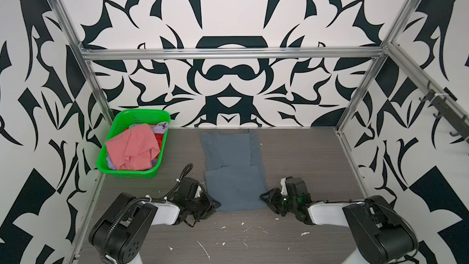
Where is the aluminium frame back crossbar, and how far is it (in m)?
(312, 50), 0.977 m
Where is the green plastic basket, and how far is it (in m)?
(124, 118), 1.175 m
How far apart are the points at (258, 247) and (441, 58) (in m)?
0.835
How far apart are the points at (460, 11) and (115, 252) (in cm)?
109.7
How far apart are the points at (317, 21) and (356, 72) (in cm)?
31.3
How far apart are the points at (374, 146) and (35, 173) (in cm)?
126.4
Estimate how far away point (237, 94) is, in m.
1.129
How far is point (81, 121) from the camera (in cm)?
98.8
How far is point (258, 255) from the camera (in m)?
0.839
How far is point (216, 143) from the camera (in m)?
1.156
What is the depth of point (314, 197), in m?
0.773
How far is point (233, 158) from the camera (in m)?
1.095
